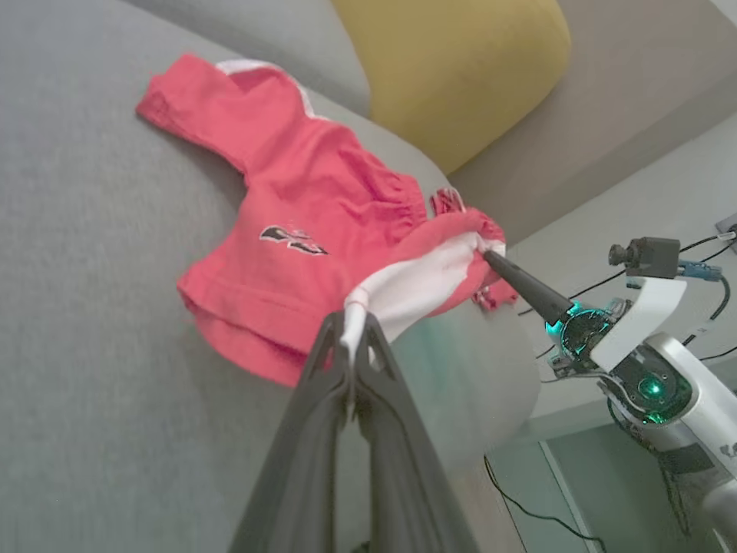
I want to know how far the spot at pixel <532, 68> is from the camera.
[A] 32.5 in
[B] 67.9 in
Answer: A
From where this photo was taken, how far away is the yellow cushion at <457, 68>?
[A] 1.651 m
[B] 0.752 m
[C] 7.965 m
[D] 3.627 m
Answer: B
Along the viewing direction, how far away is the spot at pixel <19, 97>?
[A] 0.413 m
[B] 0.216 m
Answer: B
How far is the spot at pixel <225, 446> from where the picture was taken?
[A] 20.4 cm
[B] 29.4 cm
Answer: A
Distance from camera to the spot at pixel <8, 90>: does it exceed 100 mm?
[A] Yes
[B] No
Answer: A
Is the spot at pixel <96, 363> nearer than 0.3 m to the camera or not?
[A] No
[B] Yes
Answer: B
